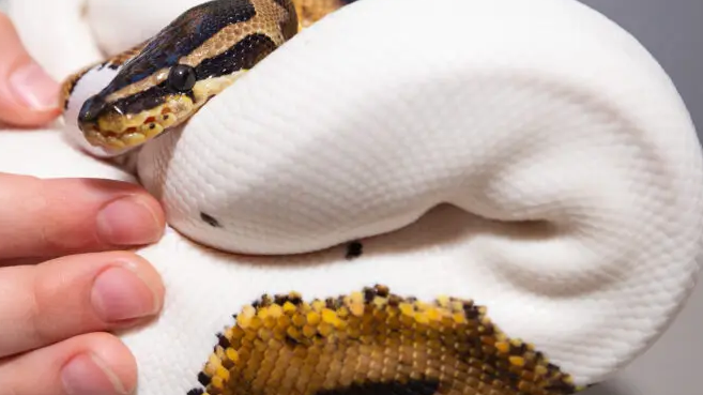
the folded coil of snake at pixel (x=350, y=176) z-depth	32.7 cm.
